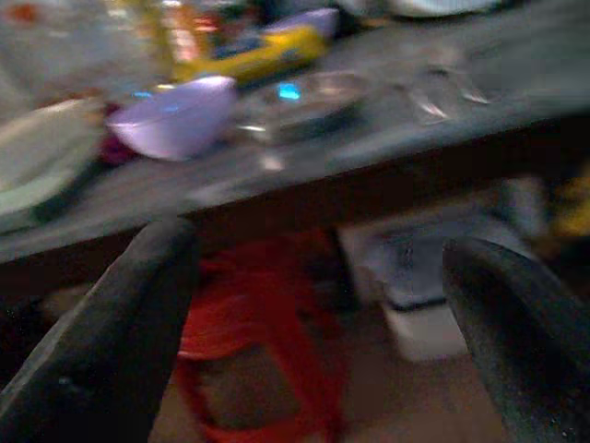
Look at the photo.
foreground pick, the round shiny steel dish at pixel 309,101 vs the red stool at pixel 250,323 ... the round shiny steel dish
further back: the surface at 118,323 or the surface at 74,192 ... the surface at 74,192
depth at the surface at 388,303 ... 83.4 cm
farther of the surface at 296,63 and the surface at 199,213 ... the surface at 296,63
